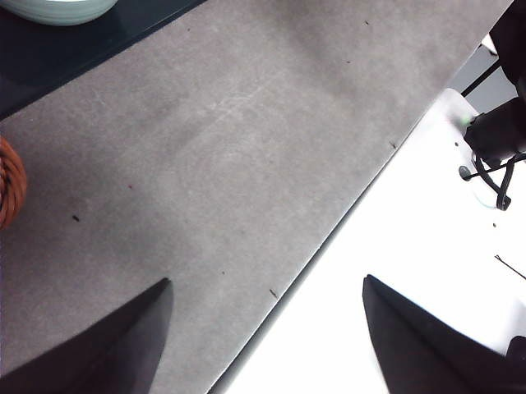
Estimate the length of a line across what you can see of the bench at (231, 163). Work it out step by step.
Actual size ≈ 23.6 cm
Opposite edges: (103, 64), (325, 236)
Size in the image = √((325 - 103)² + (236 - 64)²) = 281 px
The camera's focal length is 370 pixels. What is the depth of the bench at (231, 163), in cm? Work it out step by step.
Depth = focal length × actual size / size in the image = 370 × 23.6 / 281 = 31.1 cm
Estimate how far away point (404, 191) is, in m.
0.400
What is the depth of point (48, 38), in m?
0.289
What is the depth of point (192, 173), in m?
0.304
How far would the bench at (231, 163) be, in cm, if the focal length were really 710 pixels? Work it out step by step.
Depth = focal length × actual size / size in the image = 710 × 23.6 / 281 = 59.6 cm
